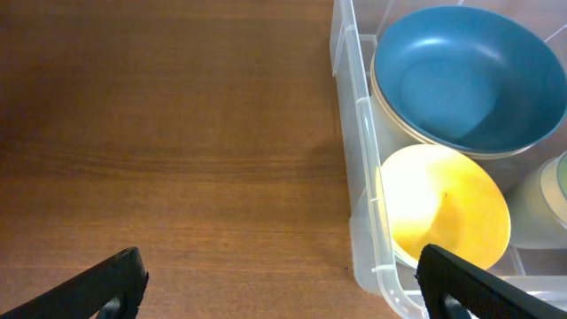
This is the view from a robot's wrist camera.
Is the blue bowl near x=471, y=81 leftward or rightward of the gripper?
right

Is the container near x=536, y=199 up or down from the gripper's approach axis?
down

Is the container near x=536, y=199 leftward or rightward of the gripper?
right

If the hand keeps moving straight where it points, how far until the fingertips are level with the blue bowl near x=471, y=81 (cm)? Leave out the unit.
30.4

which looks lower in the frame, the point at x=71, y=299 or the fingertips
the point at x=71, y=299

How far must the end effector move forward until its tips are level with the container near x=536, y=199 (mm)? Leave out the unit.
135

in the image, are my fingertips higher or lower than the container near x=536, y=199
lower

